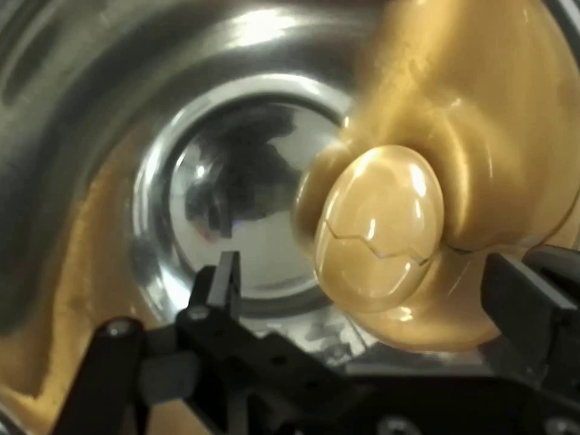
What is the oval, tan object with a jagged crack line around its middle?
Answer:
An egg, possibly a toy one
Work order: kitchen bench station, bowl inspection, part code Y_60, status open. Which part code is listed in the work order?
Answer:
Y_60
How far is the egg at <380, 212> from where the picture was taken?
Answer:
Somewhere near 16.3 centimetres.
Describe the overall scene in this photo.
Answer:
The camera looks down into a shiny metal container with a round, raised ring at its base. A smooth, glossy object with a jagged line across it sits inside, and its color is reflected on the curved walls. Black gripper parts reach in from the bottom and right edges.
